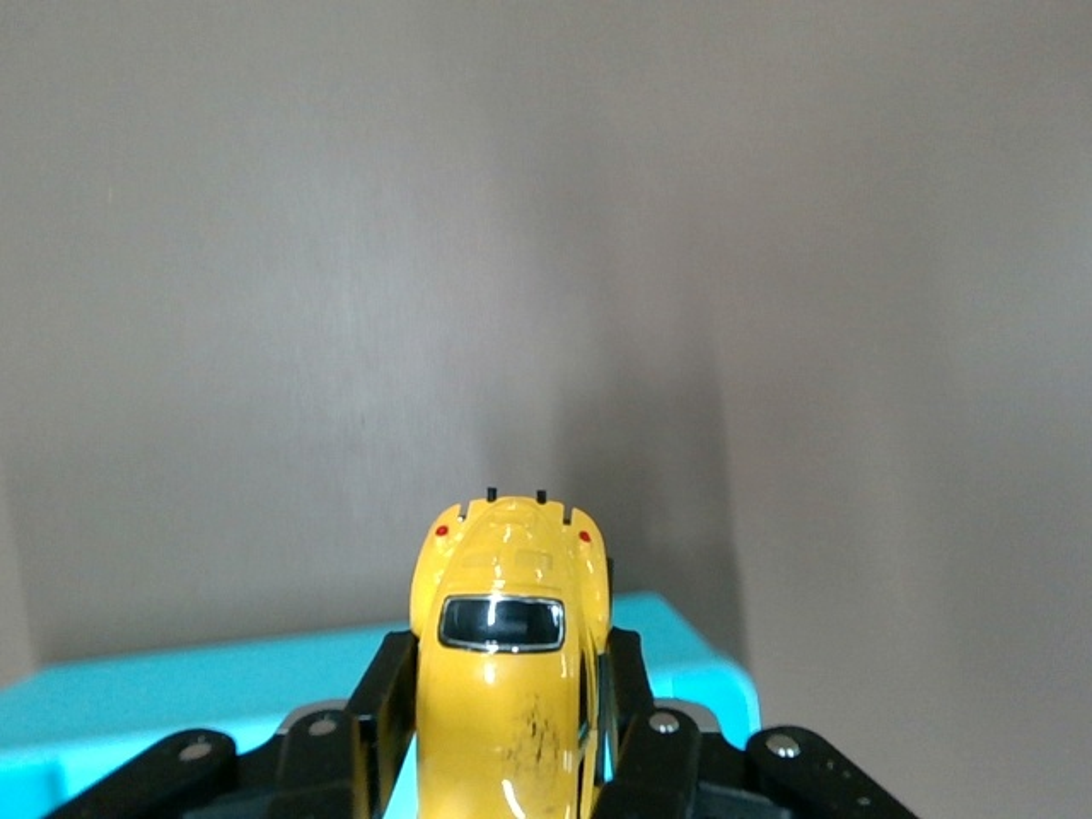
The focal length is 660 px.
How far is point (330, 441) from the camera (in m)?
0.300
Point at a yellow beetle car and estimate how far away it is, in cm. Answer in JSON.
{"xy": [509, 596], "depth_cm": 13.5}
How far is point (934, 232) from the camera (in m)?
0.304
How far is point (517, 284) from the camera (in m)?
0.299
